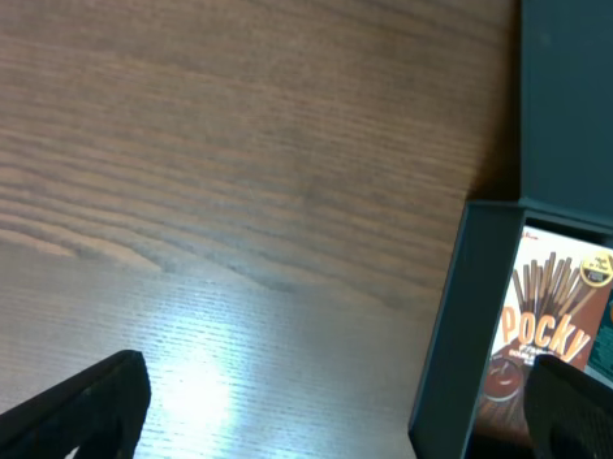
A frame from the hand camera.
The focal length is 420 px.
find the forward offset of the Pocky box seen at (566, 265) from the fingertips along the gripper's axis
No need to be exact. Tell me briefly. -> Around 171 mm to go.
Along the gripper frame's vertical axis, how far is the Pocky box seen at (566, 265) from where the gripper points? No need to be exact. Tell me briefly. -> Go 77 mm down.
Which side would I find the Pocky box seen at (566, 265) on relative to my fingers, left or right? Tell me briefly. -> Should be right.
